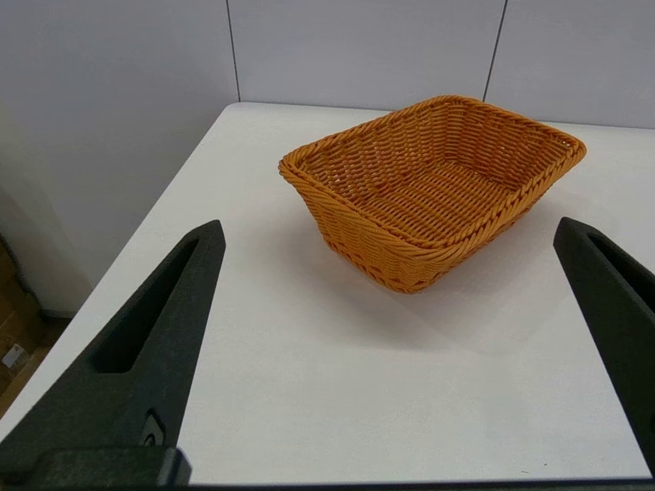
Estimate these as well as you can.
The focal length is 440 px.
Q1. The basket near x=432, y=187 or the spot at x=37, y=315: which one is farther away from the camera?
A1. the spot at x=37, y=315

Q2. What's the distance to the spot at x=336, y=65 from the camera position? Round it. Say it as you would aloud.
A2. twenty-six inches

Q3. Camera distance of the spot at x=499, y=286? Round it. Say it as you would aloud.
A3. sixteen inches

